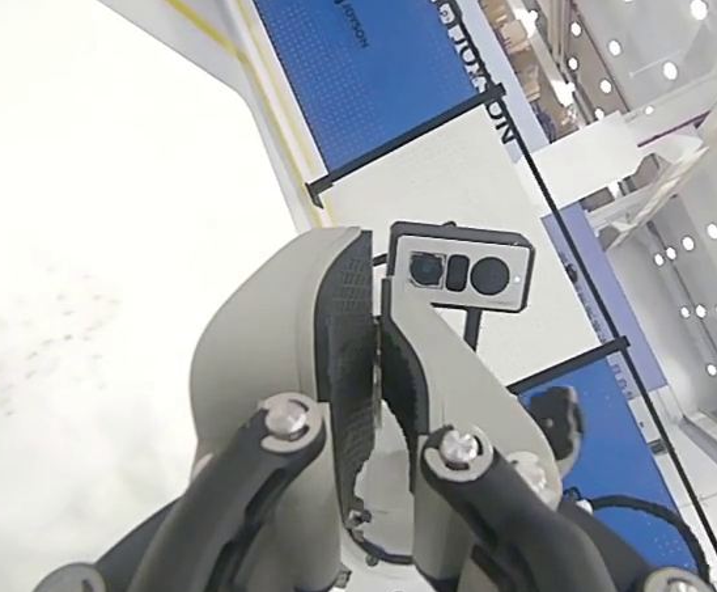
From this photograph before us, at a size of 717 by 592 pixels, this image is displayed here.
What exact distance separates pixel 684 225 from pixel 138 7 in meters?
7.229

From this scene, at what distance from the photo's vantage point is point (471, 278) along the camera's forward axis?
28.6 cm

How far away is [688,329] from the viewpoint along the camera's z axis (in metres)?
7.718

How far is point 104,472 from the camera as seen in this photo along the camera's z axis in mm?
343

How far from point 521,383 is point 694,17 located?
5.239 meters

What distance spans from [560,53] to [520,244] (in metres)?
8.185

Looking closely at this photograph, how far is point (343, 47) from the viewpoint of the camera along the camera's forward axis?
3558 mm

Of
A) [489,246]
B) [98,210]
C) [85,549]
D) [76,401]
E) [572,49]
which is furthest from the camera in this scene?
[572,49]

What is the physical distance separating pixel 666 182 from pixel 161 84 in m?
8.083

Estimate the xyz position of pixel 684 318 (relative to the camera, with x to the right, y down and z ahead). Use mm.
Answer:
(4135, 291, 7734)

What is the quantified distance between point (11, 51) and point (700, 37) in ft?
24.730

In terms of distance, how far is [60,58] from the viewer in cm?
45.9

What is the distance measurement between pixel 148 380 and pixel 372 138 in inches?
128.44

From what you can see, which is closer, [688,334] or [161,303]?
[161,303]

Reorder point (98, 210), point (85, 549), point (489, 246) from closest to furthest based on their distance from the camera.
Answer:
1. point (489, 246)
2. point (85, 549)
3. point (98, 210)

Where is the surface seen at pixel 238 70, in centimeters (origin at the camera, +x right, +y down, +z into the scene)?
(-64.0, -120.7, 335.5)

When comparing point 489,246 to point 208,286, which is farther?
point 208,286

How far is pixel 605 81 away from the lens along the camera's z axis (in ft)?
24.571

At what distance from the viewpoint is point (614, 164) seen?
21.567 feet

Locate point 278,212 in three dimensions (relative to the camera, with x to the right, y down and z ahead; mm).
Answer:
(-99, -103, 780)

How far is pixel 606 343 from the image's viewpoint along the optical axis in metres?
3.175

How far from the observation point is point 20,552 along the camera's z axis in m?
0.279
